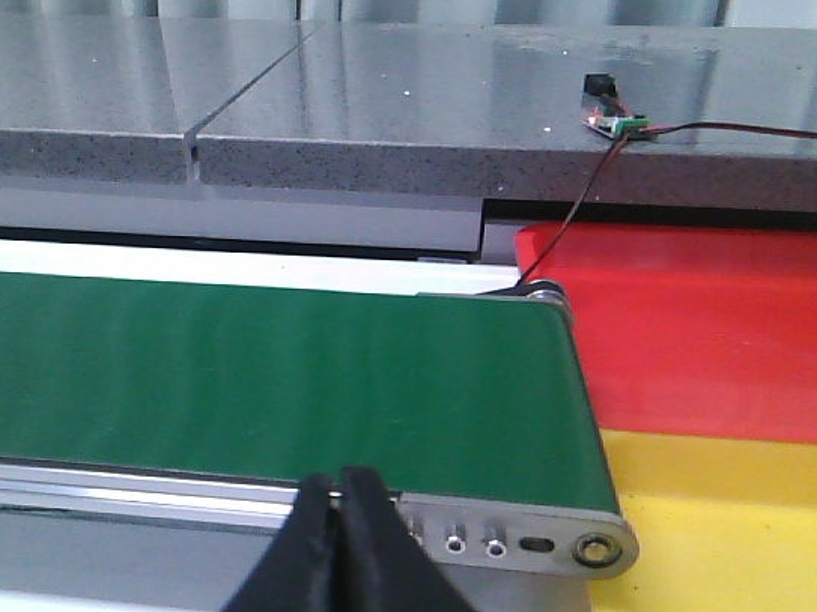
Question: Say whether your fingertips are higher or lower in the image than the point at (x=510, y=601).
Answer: higher

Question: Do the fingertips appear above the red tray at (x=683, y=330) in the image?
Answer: no

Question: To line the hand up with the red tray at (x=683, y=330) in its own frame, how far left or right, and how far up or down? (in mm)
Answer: right: 221 mm and down: 100 mm

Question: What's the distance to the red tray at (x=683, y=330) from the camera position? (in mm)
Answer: 483 mm

